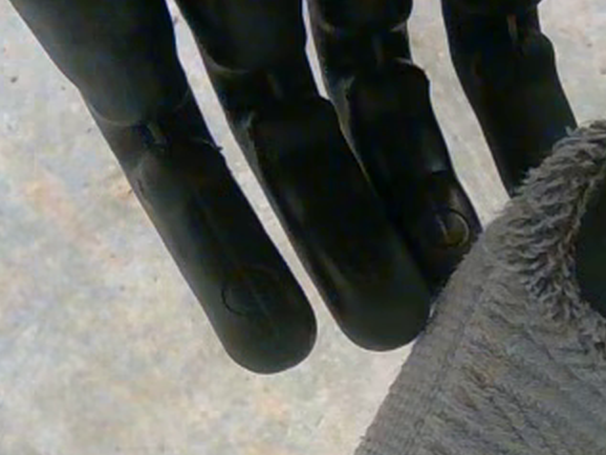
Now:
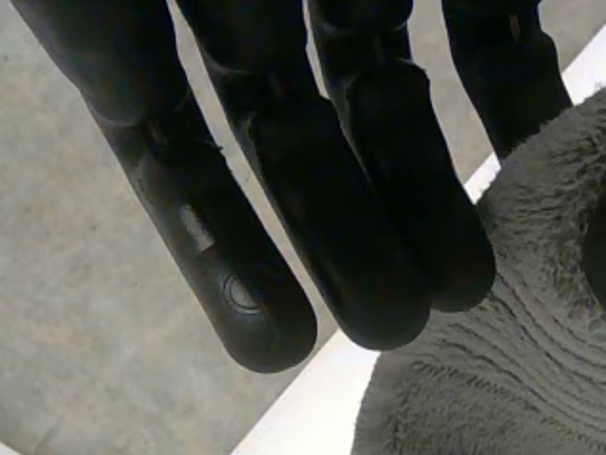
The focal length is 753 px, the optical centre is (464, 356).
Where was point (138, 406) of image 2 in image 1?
out of view
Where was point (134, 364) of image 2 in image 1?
out of view
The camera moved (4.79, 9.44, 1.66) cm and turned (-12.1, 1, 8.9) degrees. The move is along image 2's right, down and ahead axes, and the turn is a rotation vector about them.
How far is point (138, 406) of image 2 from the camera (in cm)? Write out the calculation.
Match in image 1: out of view, so can't triangulate
Estimated depth ~ 68.7 cm
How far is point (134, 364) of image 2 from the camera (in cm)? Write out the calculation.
Match in image 1: out of view, so can't triangulate
Estimated depth ~ 67.7 cm
